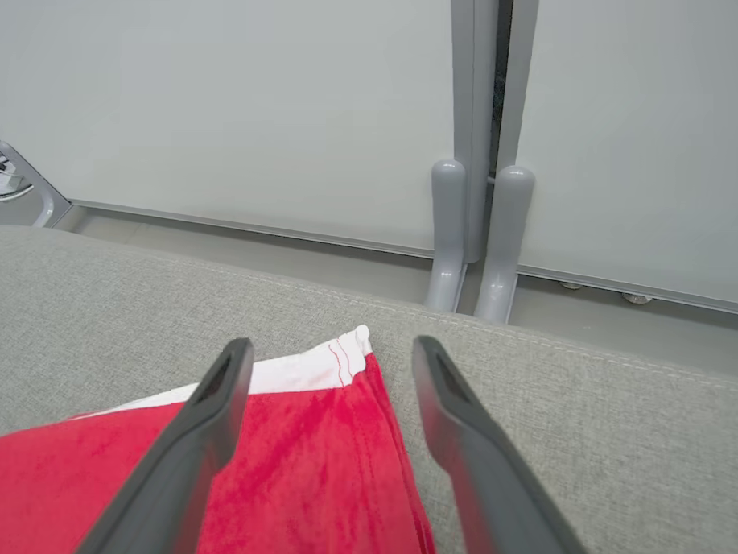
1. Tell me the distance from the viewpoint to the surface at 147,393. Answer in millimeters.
215
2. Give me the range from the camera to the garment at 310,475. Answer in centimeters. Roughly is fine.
19
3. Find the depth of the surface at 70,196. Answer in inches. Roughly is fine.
34
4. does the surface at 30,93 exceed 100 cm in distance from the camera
No.
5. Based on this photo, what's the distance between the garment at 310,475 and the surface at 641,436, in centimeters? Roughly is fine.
15
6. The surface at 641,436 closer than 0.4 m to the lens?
Yes.
